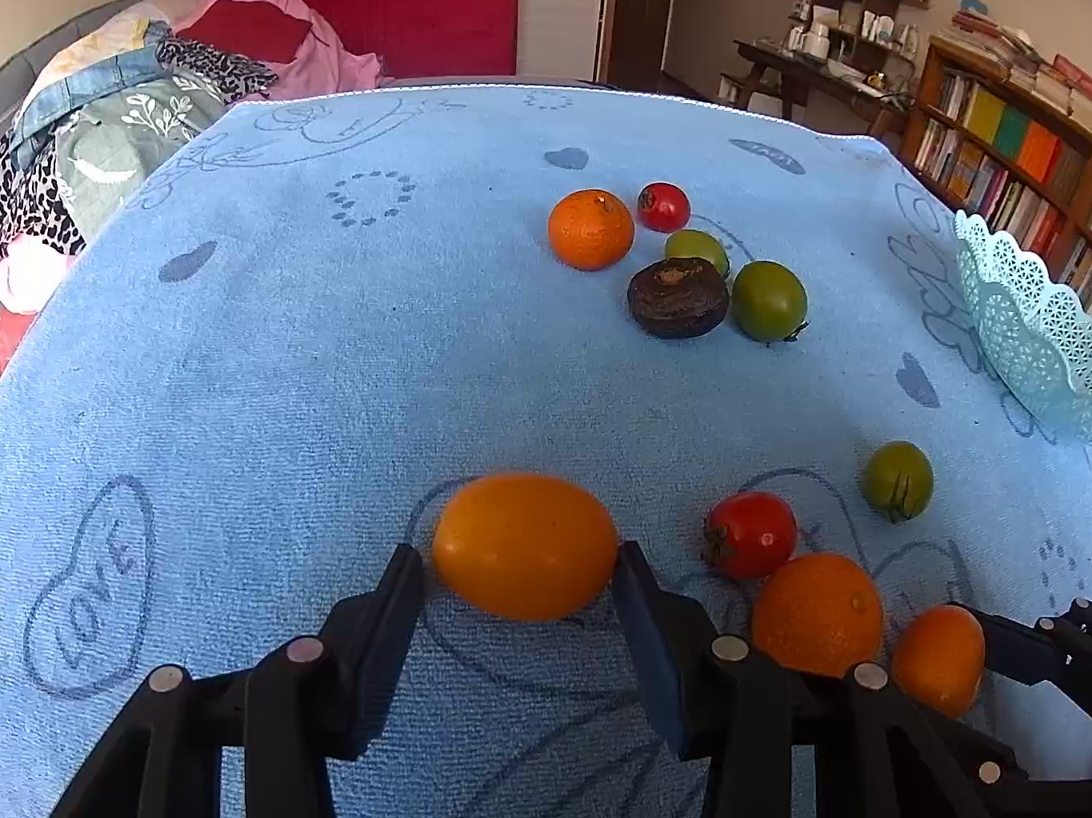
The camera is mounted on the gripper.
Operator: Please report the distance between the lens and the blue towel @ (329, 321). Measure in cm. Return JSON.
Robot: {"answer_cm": 18.2}
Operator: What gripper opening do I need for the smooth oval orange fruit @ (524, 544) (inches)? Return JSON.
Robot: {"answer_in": 1.6}
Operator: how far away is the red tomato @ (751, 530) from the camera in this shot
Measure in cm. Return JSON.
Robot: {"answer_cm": 12.2}
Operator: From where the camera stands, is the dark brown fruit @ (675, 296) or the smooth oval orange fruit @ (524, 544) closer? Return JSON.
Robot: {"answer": "smooth oval orange fruit"}
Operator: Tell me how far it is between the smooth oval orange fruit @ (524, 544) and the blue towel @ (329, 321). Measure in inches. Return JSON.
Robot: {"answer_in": 5.1}
